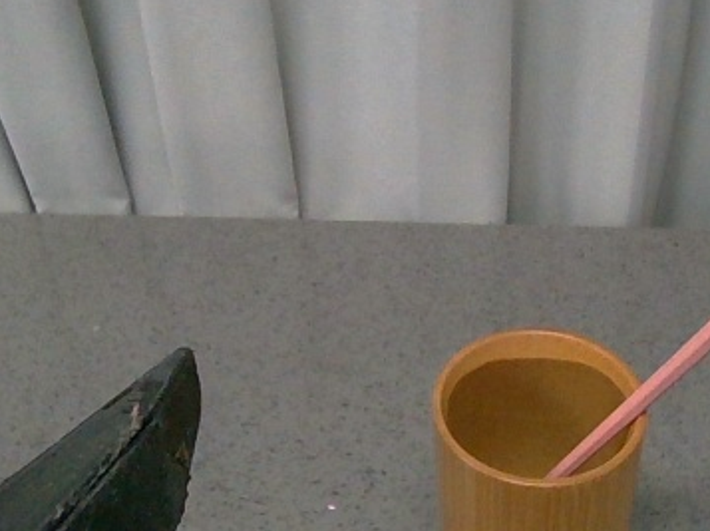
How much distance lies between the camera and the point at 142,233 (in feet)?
2.14

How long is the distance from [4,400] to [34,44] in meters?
0.25

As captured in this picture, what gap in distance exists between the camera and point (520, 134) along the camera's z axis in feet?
2.03

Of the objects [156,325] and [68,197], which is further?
[68,197]

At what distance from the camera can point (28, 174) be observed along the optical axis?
2.175 feet

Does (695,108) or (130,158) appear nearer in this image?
(695,108)

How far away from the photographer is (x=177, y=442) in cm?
9.7

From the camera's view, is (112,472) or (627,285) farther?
(627,285)

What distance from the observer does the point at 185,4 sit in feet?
1.81

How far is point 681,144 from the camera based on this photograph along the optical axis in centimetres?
61.9

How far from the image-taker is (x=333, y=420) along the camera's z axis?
1.567 ft

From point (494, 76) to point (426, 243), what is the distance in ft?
0.46

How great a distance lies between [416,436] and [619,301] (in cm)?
18.7

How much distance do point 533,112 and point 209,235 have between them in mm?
275

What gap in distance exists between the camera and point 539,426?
1.177 feet

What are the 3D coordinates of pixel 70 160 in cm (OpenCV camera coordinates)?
(-22.4, -8.5, 65.1)

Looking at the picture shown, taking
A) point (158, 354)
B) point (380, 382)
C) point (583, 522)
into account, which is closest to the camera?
point (583, 522)

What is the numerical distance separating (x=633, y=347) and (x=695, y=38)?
0.806 feet

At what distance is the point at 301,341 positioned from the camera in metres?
0.54

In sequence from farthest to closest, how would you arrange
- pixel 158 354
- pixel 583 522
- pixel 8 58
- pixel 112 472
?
pixel 8 58
pixel 158 354
pixel 583 522
pixel 112 472

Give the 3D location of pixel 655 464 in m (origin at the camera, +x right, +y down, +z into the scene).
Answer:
(0.166, 0.110, 0.432)

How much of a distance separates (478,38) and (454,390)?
12.30 inches

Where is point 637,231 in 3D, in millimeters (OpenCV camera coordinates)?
(227, -27, 618)
